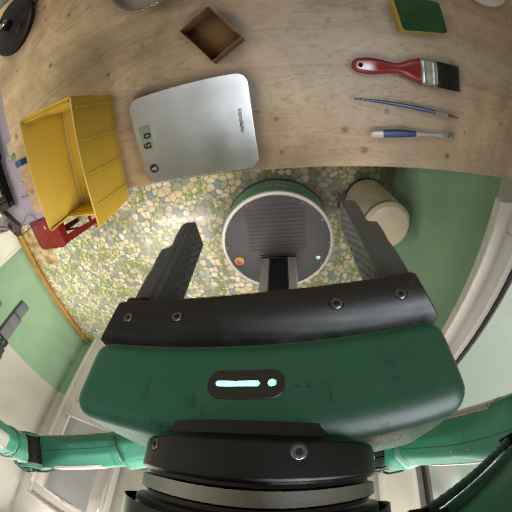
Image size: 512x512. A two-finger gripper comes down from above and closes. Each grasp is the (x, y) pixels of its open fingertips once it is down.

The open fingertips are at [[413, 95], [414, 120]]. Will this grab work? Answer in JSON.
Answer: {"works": true}

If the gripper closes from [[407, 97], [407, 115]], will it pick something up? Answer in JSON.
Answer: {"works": true}

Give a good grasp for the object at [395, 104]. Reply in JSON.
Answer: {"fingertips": [[412, 115], [413, 98]]}

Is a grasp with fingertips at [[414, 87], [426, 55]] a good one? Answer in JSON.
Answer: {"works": true}

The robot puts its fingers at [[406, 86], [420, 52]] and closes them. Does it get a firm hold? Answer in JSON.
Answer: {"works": true}

